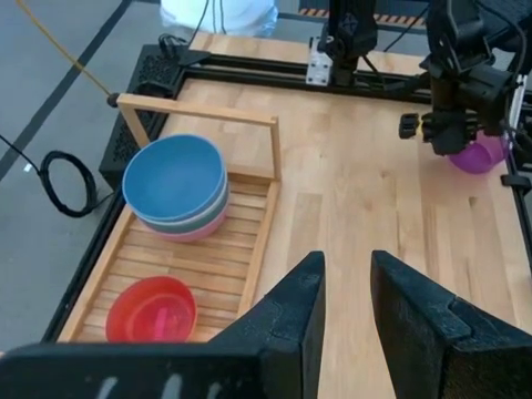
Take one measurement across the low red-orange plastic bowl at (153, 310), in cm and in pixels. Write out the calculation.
Actual size: about 11.3 cm
Opposite edges: (111, 309), (195, 309)
Size in pixels = 195 - 111 = 84 px
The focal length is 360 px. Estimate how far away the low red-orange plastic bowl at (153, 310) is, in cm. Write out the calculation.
Depth = focal length * actual size / size in pixels = 360 * 11.3 / 84 = 48.4 cm
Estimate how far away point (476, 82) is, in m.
0.53
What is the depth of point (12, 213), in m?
1.53
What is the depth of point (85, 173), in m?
1.55
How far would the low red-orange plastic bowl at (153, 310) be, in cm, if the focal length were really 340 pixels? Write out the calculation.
Depth = focal length * actual size / size in pixels = 340 * 11.3 / 84 = 45.7 cm
